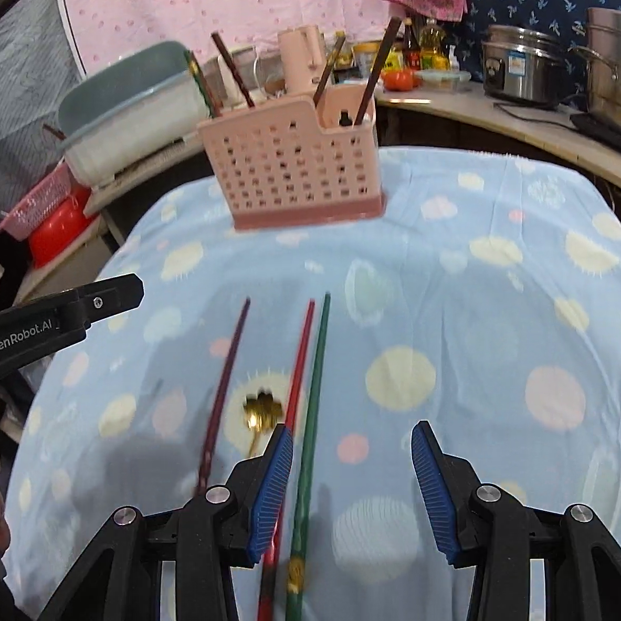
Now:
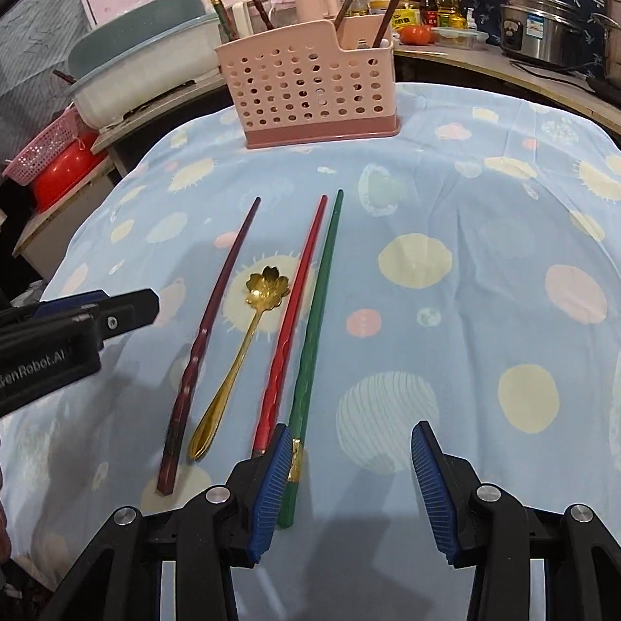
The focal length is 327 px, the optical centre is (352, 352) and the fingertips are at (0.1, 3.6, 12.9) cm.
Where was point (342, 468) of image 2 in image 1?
[338, 584]
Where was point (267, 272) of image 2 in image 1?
[262, 397]
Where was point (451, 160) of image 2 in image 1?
[436, 250]
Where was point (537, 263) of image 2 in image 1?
[519, 369]
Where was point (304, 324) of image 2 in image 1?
[299, 448]
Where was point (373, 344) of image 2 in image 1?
[362, 470]
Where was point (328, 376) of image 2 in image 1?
[323, 501]
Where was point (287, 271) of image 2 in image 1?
[281, 393]
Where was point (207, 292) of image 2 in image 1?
[206, 409]
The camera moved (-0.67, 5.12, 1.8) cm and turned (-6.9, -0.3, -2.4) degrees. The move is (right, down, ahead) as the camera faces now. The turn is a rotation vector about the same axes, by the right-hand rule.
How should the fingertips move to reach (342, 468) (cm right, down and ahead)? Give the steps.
Match in image 1: (338, 584)
Lens distortion: too large to triangulate
Depth ≈ 13.7 cm
Right of the camera ≈ -0.4 cm
Down from the camera ≈ 5.1 cm
From the fingertips = (right, down, depth) - fingertips = (-0.4, 5.1, 13.7) - (0.1, 3.6, 12.9) = (-0.5, 1.5, 0.8) cm
Between the fingers? maybe
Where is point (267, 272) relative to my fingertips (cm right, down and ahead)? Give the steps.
Match in image 1: (262, 397)
Lens distortion: small
Corrected for the turn = (262, 397) rotated by (6.9, 0.3, 2.4) degrees = (264, 354)
Parallax in y = 354 - 272 = 82 px
Pixels from centre = 354 - 352 = 2 px
Depth = (focal length · move down - pixels from centre · move ahead) / parallax = (327 · 5.12 - 2 · 1.8) / 82 = (1674.24 - 3.6) / 82 = 1670.64 / 82 = 20.4 cm
Right of the camera ≈ -5.5 cm
Down from the camera ≈ -5.2 cm
From the fingertips = (right, down, depth) - fingertips = (-5.5, -5.2, 20.4) - (0.1, 3.6, 12.9) = (-5.6, -8.8, 7.5) cm
Between the fingers? no
